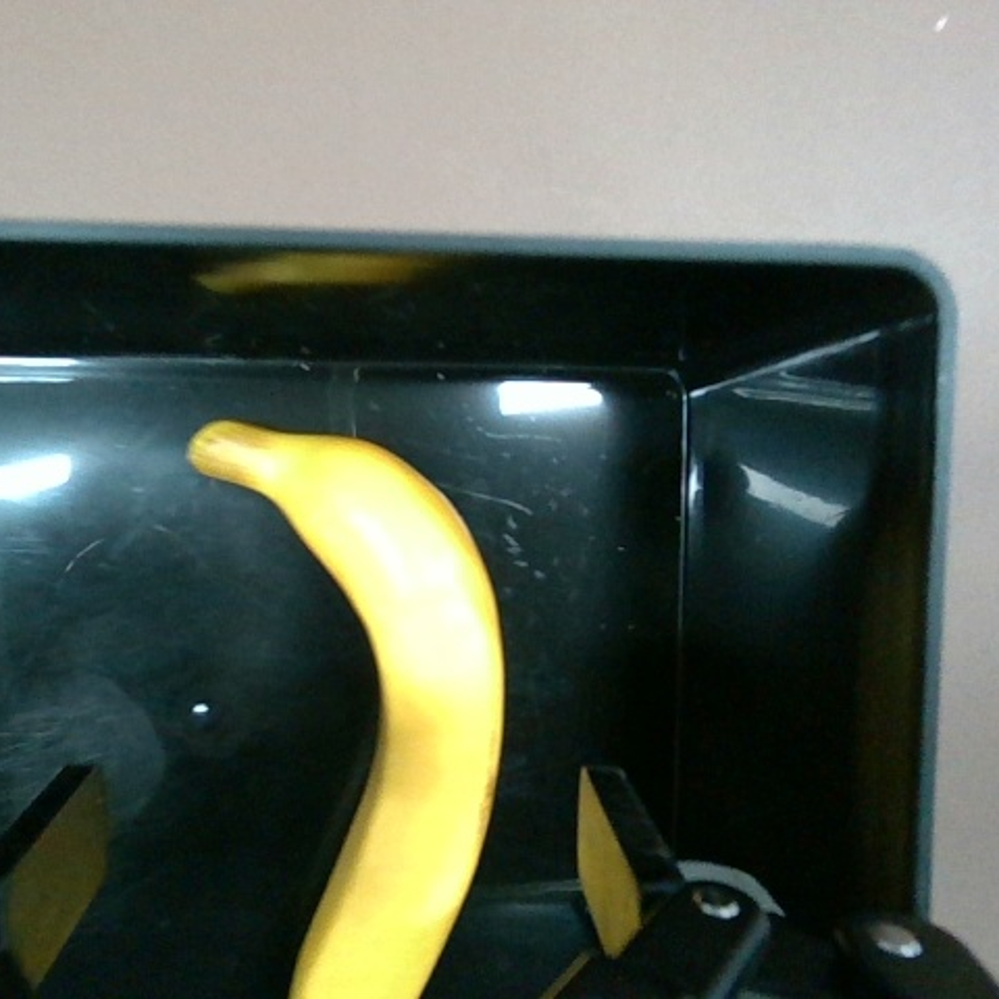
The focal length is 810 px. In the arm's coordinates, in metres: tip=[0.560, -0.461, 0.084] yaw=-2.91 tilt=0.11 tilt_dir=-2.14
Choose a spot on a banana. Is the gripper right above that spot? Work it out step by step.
Banana: pixel (383, 531)
Where the gripper would land: (339, 706)
Offset right in the image ≈ 0.012 m
Offset up in the image ≈ 0.056 m
Image right, in the arm's axes = (cos(yaw), sin(yaw)) = (cos(-2.91), sin(-2.91)) = (-0.973, -0.230)
Image up, in the arm's axes = (-sin(yaw), cos(yaw)) = (0.230, -0.973)
Move = offset right × image right + offset up × image up = 0.012 × (-0.973, -0.230) + 0.056 × (0.230, -0.973) = (0.001, -0.057) m
Target = tip + move = (0.560, -0.461) + (0.001, -0.057) = (0.561, -0.518) m
Length of the move = √(0.001² + (-0.057)²) = 0.057 m
Lined up (within 0.02 m)? 0.057 ≥ 0.02, so no
